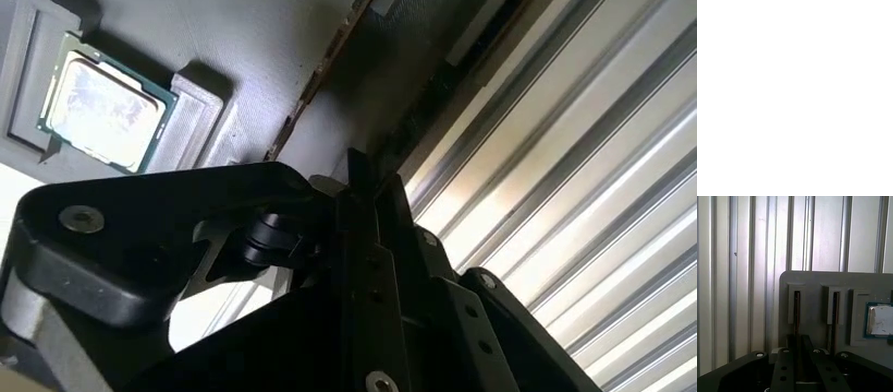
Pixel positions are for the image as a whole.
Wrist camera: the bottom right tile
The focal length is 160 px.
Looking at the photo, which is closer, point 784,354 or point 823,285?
point 784,354

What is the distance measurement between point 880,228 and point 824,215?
0.204 ft

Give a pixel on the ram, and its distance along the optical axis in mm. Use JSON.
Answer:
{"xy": [796, 312], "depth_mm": 164}

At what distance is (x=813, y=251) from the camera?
0.173m

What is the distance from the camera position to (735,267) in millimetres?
169

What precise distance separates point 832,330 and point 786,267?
81 millimetres

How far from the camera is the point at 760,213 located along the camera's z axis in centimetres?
16.6

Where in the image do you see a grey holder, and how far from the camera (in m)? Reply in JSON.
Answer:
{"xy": [815, 279], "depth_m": 0.165}

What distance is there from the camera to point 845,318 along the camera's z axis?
0.170m

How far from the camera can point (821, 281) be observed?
16.6 centimetres

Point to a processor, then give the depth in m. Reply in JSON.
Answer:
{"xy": [883, 320], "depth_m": 0.164}

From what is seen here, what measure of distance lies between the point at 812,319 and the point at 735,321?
3.29 inches

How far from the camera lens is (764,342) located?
0.177m

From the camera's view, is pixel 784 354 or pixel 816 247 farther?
pixel 816 247

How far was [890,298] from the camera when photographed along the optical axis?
171 millimetres

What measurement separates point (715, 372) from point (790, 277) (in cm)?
10.6

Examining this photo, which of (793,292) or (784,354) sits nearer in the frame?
(784,354)

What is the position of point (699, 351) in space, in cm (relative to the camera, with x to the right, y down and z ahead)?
(-10.7, 6.4, 17.3)

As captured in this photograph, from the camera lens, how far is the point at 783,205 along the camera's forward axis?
6.59 inches

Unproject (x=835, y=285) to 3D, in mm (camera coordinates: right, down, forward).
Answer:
(41, -9, 169)
